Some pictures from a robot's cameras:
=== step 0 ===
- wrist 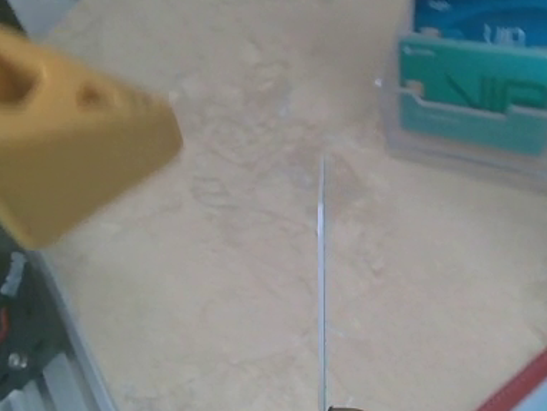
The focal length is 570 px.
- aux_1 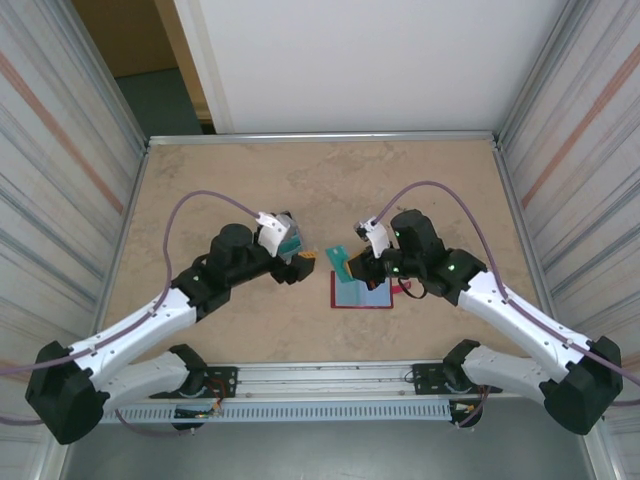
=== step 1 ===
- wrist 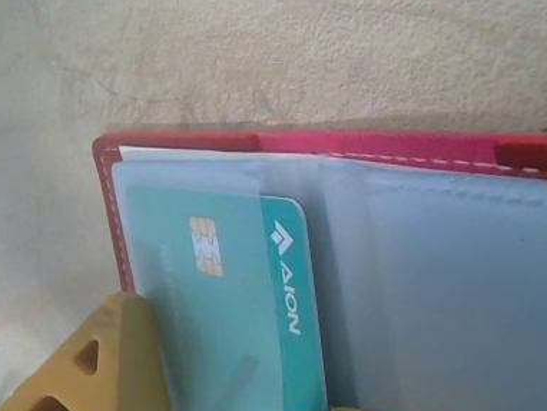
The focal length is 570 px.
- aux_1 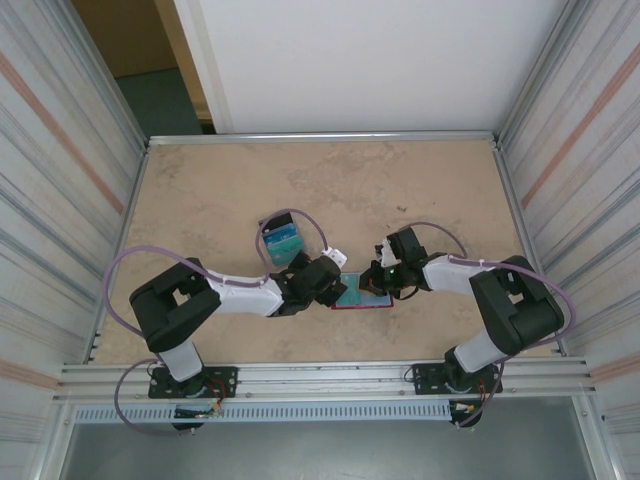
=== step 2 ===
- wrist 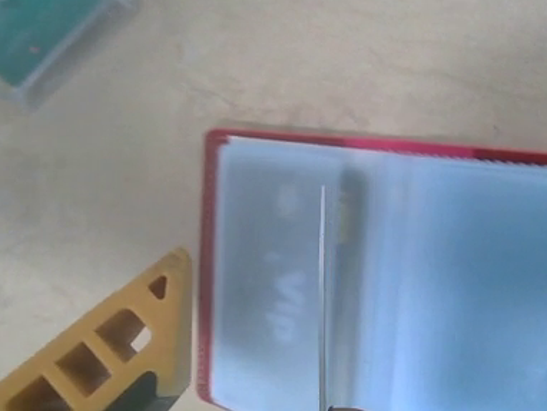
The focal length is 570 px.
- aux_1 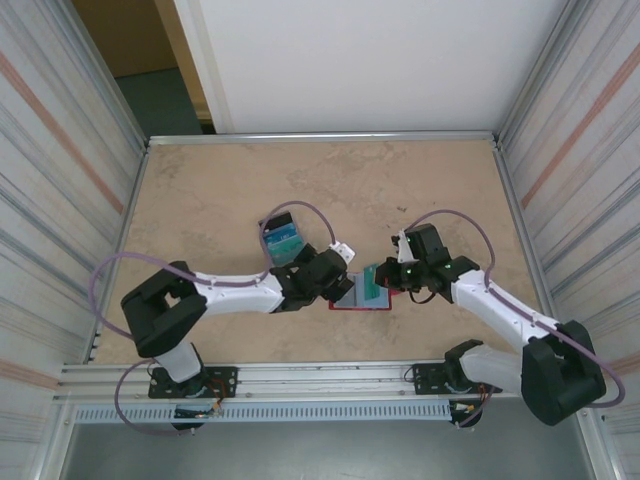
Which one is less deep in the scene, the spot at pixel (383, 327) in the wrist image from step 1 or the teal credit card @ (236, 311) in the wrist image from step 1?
The spot at pixel (383, 327) in the wrist image from step 1.
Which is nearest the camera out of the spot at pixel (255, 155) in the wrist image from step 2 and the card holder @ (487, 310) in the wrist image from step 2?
The card holder @ (487, 310) in the wrist image from step 2.
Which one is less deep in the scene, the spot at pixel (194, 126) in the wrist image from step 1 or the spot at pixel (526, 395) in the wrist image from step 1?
The spot at pixel (526, 395) in the wrist image from step 1.
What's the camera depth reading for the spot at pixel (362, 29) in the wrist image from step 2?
0.170 m.
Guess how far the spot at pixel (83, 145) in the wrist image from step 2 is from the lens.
0.277 m.
